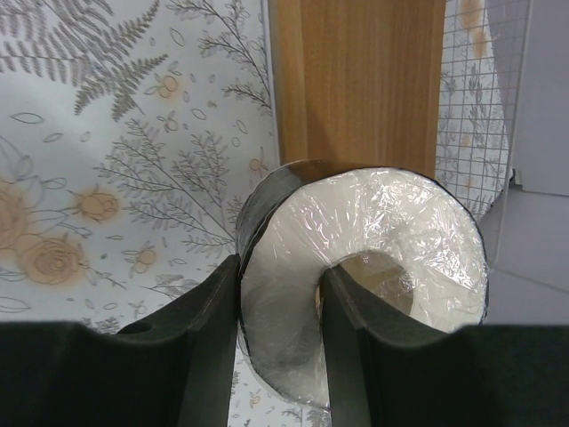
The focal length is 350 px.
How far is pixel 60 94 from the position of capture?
17.8 cm

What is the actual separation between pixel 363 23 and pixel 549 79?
29.1cm

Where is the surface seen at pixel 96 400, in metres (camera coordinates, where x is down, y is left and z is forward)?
(0.021, 0.021, 0.039)

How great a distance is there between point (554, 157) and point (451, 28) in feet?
0.84

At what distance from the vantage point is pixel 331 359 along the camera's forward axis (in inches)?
4.15

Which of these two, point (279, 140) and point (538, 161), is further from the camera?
point (538, 161)

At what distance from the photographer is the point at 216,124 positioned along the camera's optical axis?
9.07 inches

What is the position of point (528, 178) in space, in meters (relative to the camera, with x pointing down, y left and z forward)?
(-0.058, -0.364, 0.516)

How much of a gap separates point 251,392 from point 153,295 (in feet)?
0.45

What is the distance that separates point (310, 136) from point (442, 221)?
0.15 metres

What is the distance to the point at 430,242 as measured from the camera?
0.13 m

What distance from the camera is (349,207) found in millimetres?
122

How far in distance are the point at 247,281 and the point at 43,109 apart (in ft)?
0.47

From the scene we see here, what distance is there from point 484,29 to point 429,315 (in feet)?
1.26

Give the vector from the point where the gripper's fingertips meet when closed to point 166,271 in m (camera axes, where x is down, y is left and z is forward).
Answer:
(0.017, 0.078, 0.085)

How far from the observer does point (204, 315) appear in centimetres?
8.2

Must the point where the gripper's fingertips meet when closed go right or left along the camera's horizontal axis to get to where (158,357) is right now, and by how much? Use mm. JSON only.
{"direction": "left", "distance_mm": 16}

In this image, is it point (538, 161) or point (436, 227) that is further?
point (538, 161)

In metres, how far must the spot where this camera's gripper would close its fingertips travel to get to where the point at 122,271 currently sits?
0.12

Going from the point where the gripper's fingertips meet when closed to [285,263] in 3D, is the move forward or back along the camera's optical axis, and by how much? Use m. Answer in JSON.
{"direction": "back", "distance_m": 0.026}

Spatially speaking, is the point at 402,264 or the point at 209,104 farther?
the point at 209,104

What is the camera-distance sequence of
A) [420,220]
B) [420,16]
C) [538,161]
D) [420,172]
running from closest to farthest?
[420,220], [420,16], [420,172], [538,161]

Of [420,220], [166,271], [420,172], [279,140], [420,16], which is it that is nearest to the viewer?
[420,220]

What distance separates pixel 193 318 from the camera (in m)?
0.08

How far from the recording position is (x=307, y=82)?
248mm

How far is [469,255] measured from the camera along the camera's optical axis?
0.13m

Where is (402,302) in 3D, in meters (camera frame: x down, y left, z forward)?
(0.032, -0.044, 0.132)
